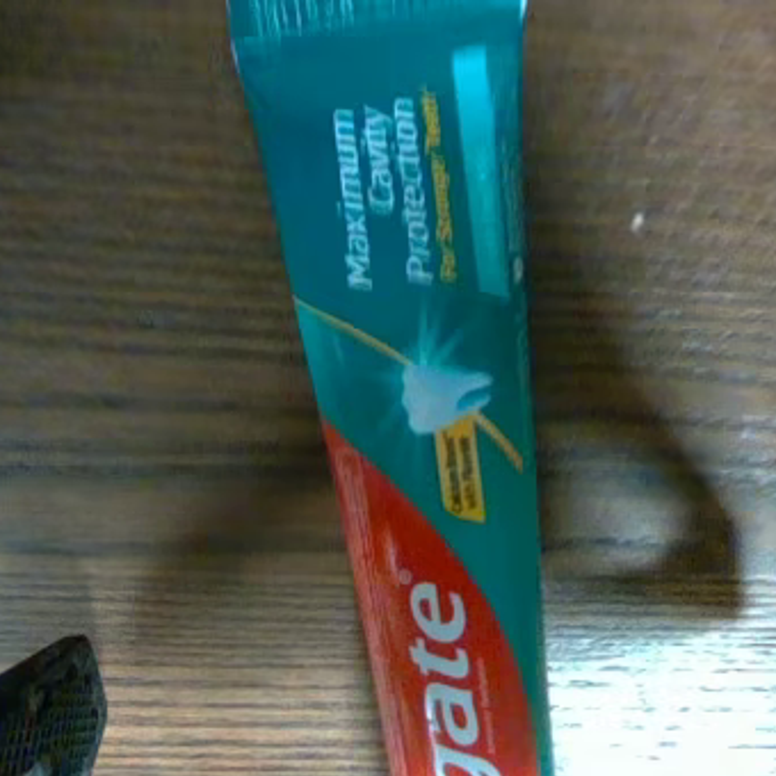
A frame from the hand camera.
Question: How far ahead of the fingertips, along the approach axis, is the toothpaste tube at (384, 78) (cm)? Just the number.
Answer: 1.8

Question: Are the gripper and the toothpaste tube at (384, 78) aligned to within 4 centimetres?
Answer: nope

